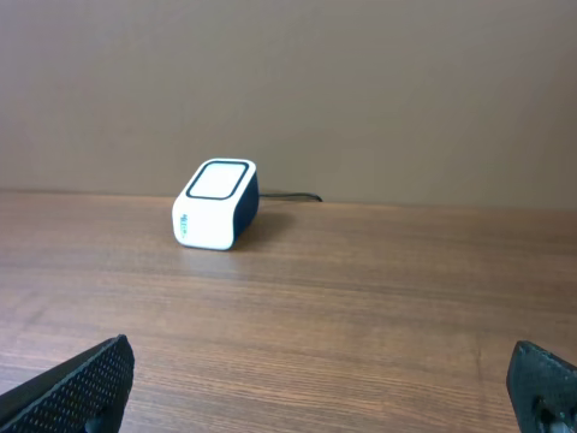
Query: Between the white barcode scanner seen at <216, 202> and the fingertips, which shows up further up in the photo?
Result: the white barcode scanner seen at <216, 202>
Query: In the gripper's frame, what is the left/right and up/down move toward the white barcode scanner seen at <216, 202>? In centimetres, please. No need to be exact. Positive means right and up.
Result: (-14, -12)
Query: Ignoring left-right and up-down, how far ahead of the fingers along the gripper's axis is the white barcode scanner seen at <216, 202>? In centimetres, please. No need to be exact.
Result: 39
